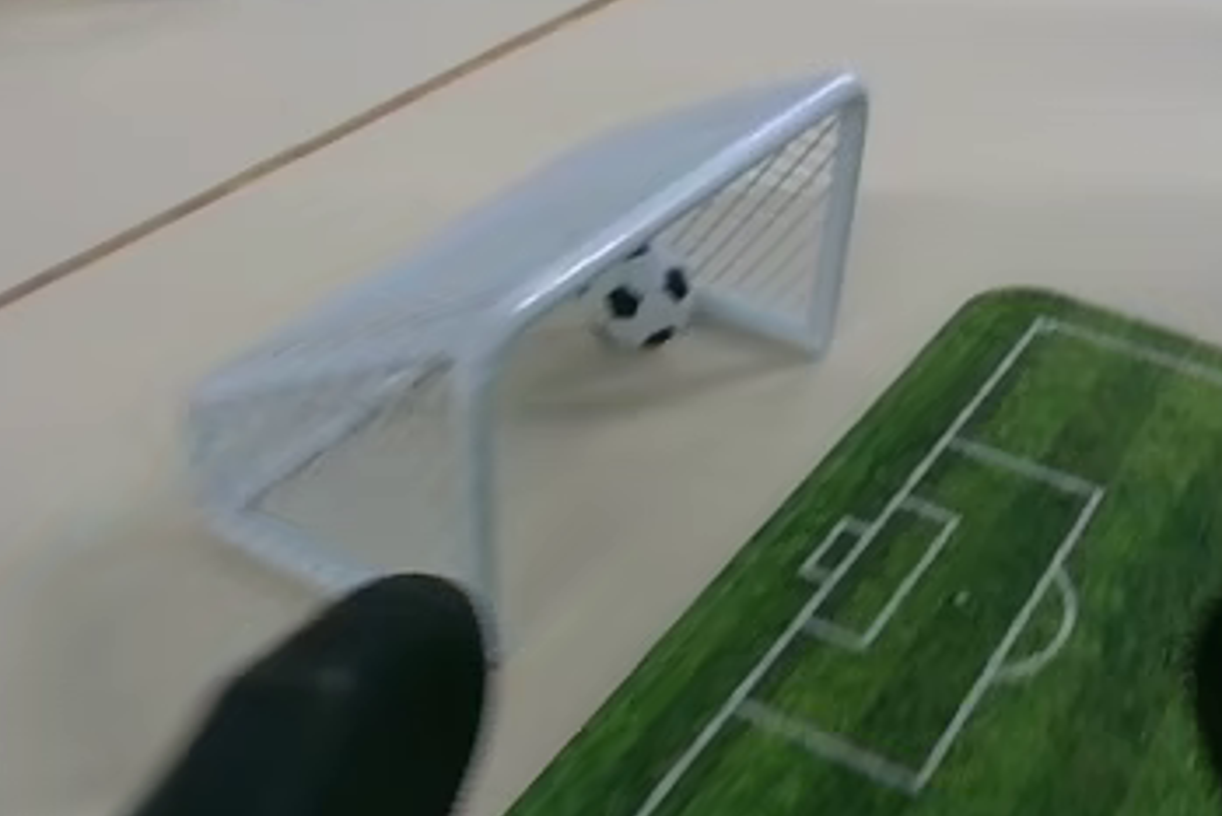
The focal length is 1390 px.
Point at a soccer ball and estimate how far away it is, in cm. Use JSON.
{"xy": [646, 299], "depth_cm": 28.5}
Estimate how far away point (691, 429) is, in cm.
27.0
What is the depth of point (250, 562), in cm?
23.3
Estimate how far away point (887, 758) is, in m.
0.203
